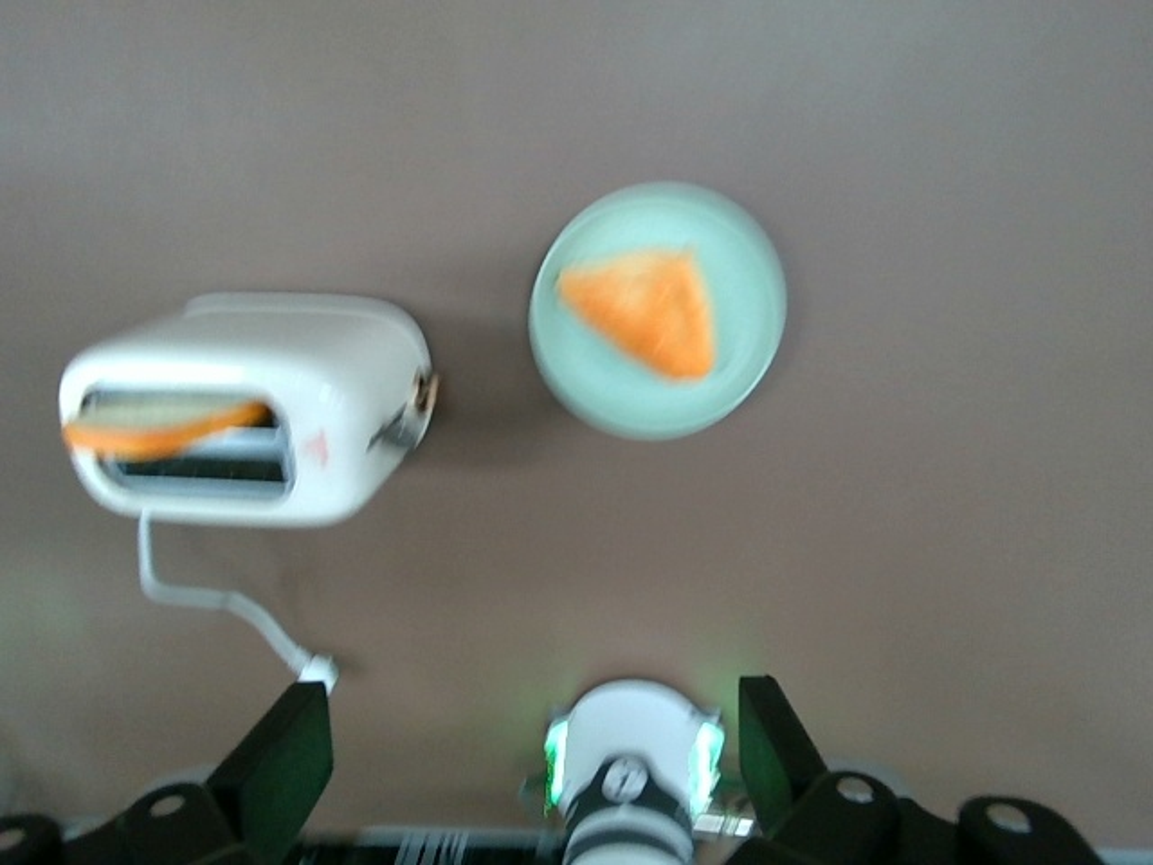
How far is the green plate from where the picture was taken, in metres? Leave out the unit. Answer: 0.591
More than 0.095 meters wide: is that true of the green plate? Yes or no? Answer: yes
